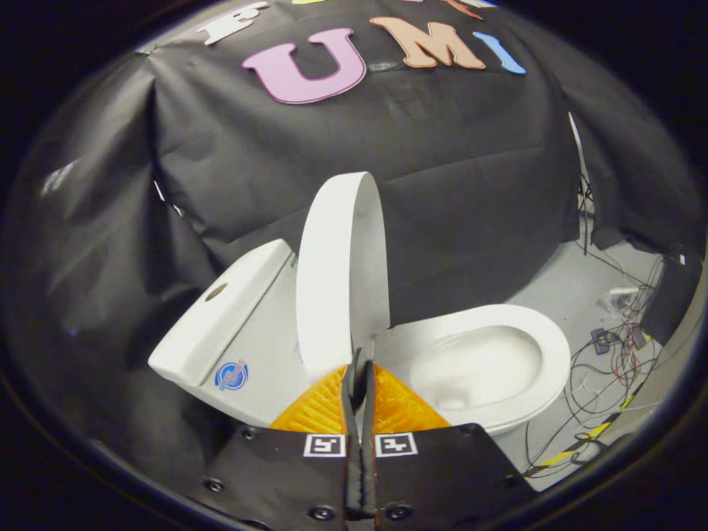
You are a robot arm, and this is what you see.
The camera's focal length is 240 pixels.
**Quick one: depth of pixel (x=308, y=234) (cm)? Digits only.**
14.4

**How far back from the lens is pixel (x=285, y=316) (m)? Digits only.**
0.369

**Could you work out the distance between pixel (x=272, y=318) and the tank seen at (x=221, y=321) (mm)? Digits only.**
96

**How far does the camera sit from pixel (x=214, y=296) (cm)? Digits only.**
32.5

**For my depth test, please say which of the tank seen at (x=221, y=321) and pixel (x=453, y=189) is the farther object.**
pixel (x=453, y=189)

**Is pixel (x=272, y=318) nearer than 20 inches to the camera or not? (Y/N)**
Y

